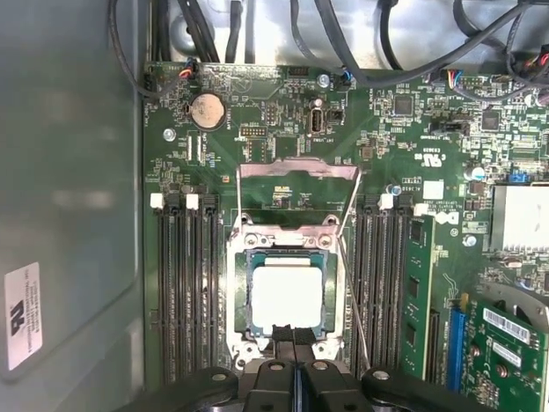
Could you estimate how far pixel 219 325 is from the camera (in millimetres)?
225

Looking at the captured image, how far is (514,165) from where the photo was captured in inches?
9.00

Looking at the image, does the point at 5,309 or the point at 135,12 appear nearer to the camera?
the point at 5,309

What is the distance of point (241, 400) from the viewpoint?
101mm

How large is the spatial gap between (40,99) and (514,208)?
0.843 ft

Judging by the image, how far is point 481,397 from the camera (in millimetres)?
203

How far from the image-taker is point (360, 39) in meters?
0.231

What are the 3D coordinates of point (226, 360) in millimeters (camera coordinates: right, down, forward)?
(-32, 102, 227)

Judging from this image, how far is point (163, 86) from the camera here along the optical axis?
0.701ft

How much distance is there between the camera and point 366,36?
0.756ft

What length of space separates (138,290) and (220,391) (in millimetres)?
137

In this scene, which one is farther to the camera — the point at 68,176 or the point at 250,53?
the point at 250,53

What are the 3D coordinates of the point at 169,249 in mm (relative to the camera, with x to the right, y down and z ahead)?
(-66, 28, 219)

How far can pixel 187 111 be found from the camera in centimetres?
21.0

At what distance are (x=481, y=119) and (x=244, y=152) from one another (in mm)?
156

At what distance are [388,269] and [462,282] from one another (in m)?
0.054
